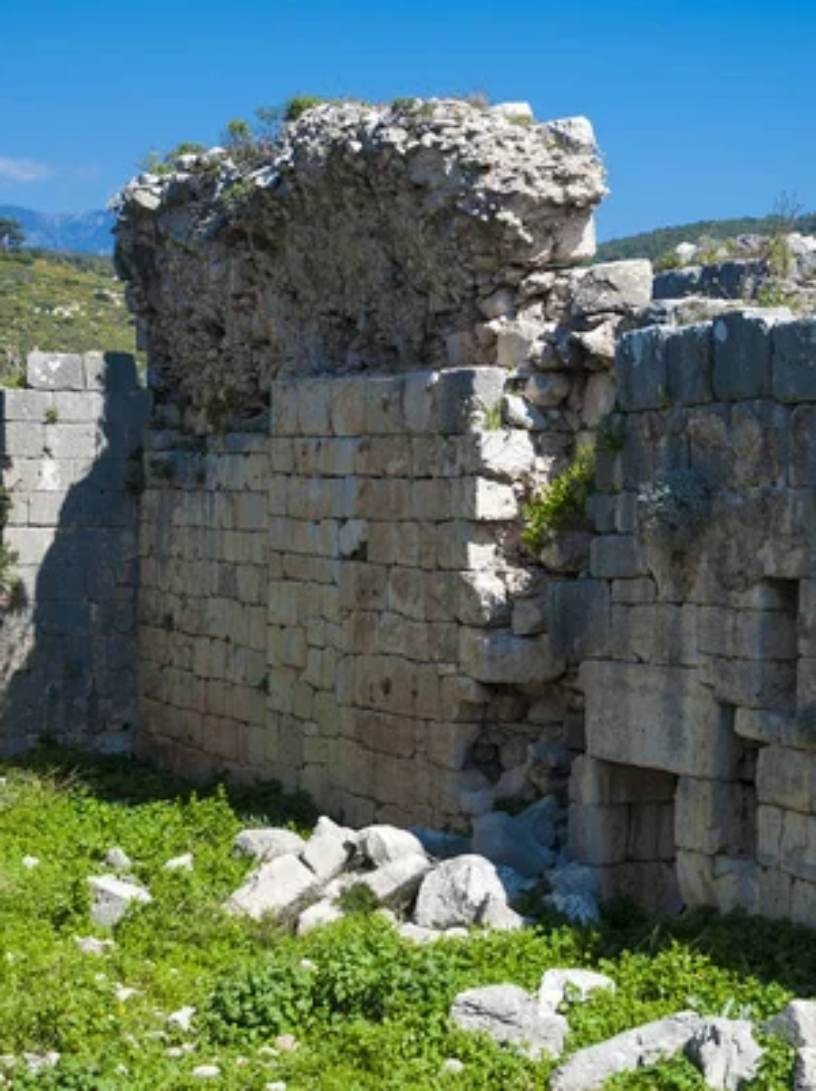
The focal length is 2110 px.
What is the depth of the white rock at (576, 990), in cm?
976.6
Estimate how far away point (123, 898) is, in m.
11.820
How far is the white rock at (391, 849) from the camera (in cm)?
1207.0
